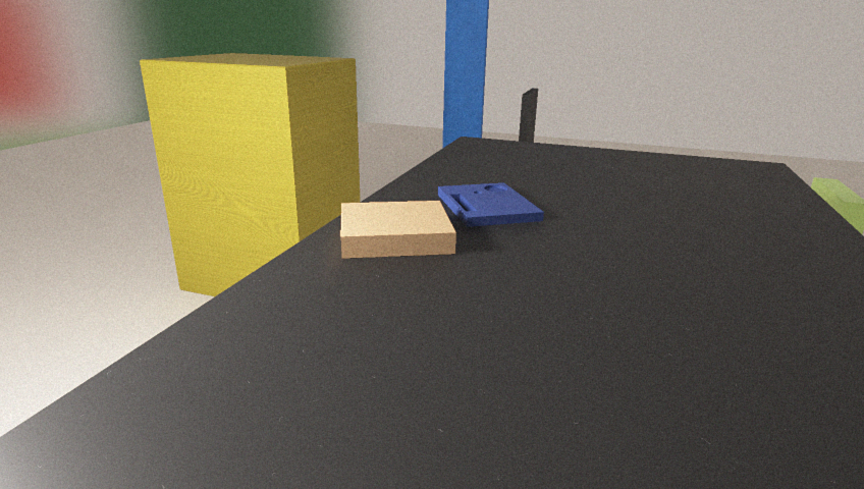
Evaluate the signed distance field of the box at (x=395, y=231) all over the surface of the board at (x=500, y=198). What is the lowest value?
approx. 0.036 m

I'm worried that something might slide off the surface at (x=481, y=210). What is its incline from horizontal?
approx. 0°

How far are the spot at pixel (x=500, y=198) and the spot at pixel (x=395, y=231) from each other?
approx. 0.293 m

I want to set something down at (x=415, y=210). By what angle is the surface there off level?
approx. 0°

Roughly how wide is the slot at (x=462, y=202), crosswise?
approx. 0.021 m

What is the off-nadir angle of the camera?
approx. 68°

